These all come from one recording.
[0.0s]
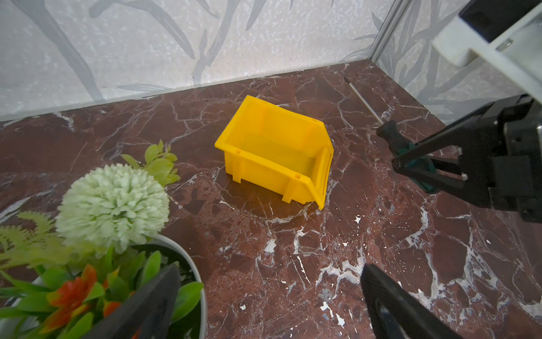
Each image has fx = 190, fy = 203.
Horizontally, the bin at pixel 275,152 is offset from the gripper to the right.
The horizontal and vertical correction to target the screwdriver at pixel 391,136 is 0.14 m right and 0.02 m up.
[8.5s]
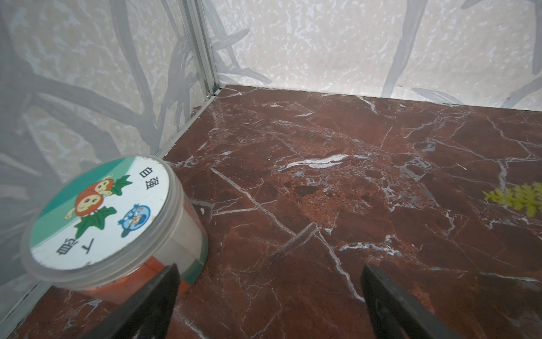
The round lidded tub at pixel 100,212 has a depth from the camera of 0.11 m.
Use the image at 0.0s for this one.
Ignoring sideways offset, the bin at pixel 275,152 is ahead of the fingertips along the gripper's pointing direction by 0.28 m.
